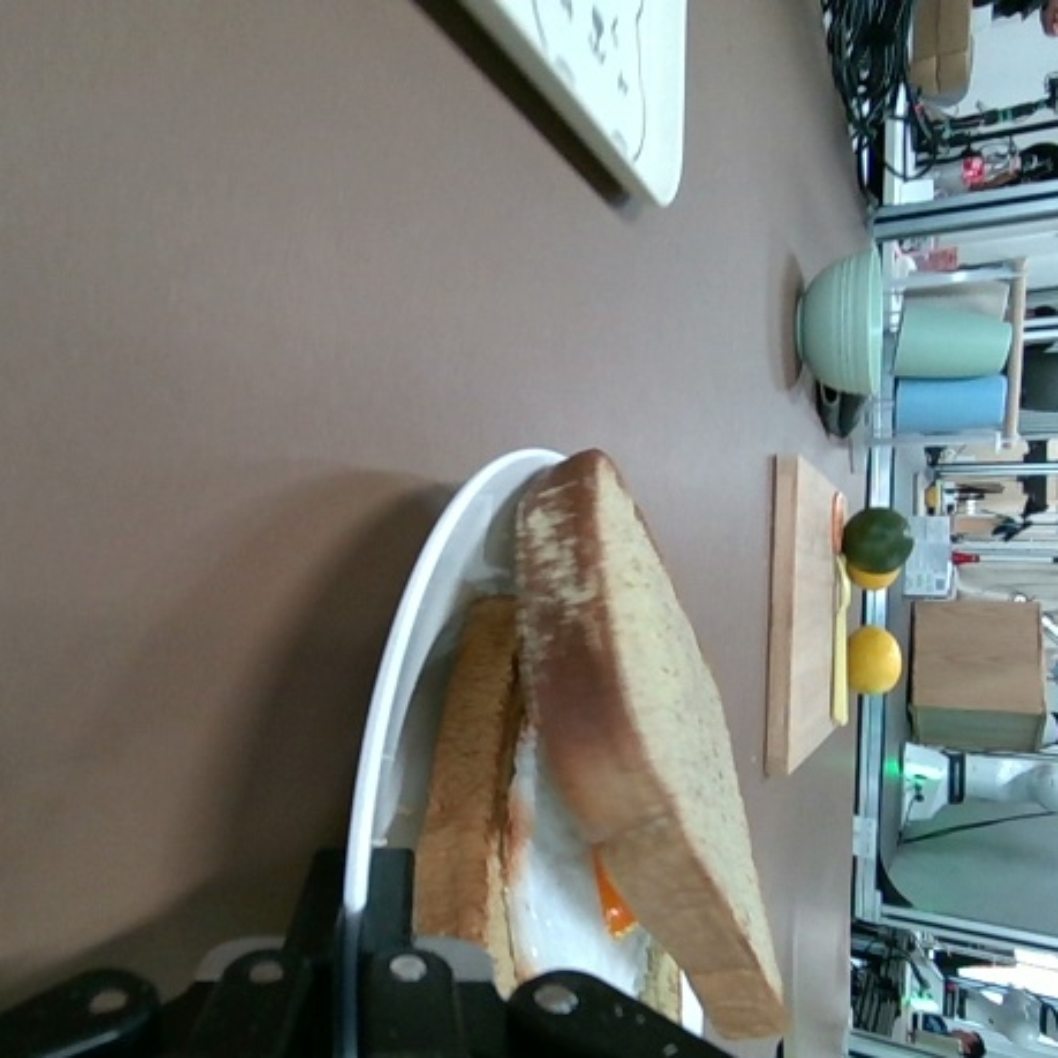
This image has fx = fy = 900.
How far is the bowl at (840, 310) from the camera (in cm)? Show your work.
Real span ≈ 10.0 cm
Edges: (839, 263), (839, 388)
Span in pixels = 388 - 263 = 125 px
Depth = focal length · real span / span in pixels = 900 · 10.0 / 125 = 72.0 cm
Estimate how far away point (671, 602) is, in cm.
23.2
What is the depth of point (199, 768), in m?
0.158
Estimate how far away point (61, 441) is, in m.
0.133
